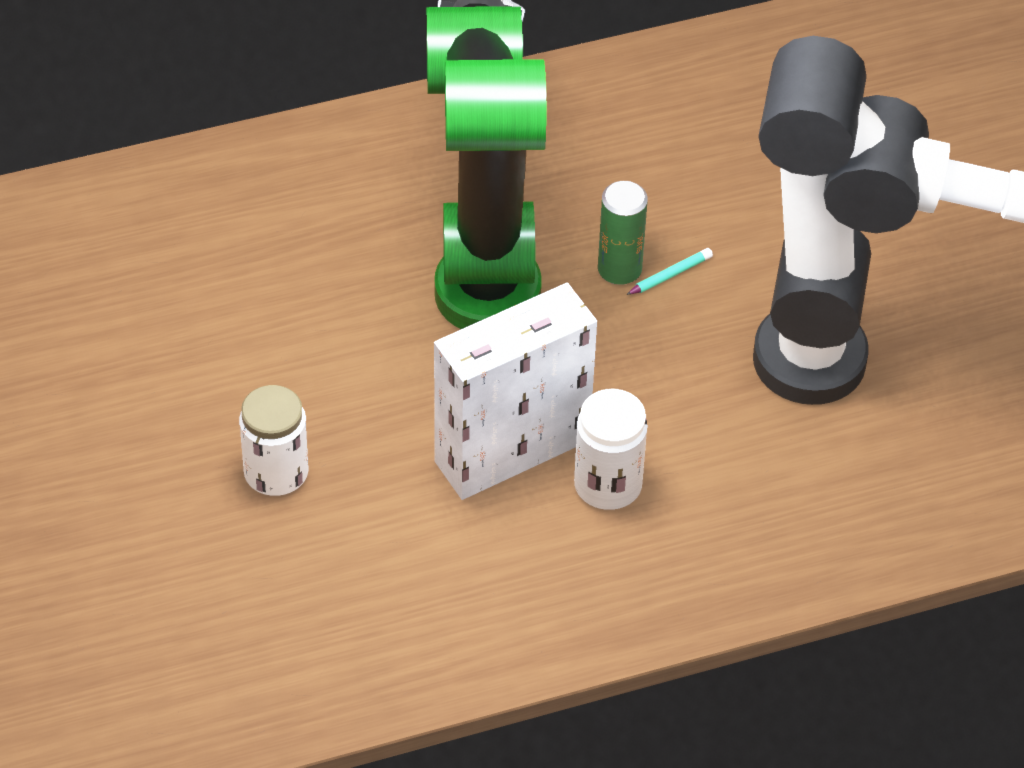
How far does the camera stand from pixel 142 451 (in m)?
3.50

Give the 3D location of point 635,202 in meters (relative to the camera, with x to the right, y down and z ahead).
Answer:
(0.143, -0.210, 3.566)

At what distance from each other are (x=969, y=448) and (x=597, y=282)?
0.48 meters

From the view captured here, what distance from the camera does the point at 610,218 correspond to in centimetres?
357.2

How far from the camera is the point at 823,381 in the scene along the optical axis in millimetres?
3535

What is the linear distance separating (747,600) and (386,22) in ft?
6.51

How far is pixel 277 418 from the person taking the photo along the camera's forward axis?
3.38 metres

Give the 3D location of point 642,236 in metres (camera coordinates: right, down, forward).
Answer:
(0.153, -0.173, 3.608)

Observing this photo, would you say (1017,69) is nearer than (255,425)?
No

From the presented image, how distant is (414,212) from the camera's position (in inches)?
146.75

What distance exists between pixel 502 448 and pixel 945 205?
2.257ft

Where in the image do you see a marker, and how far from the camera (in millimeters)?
(671,271), 3663 millimeters

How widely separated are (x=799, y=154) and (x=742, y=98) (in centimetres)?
61.9

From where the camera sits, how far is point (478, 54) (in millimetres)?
3292

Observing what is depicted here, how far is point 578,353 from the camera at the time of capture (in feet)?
11.07

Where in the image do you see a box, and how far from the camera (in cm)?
(512, 389), 335.7 cm

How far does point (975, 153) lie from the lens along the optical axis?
3.80 meters

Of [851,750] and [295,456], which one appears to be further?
[851,750]

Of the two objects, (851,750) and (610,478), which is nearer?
(610,478)
